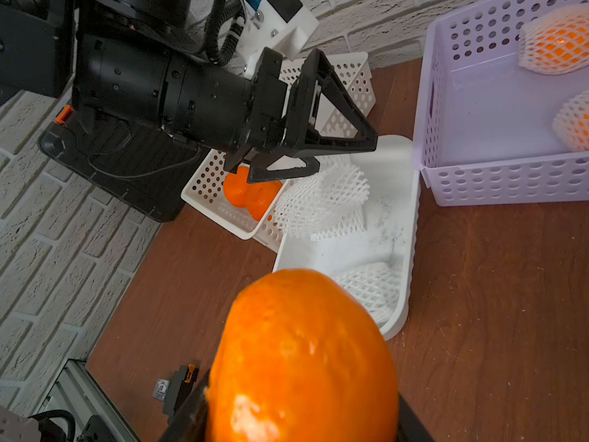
Prompt: How far are the orange located at 298,367 and the spot at pixel 59,62 from each other?
Response: 204 millimetres.

Prompt: Looking at this photo, what's the depth of the orange located at 298,367?
Response: 62 millimetres.

Prompt: distance from camera to the spot at pixel 277,432?
Response: 58 millimetres.

Prompt: the depth at the spot at pixel 551,103?
Response: 327 millimetres.

Prompt: From the camera, how far is the spot at pixel 98,293?
Response: 675 millimetres.

Prompt: Next, the distance between the spot at pixel 551,103 and the spot at pixel 277,432.
Response: 441 millimetres.

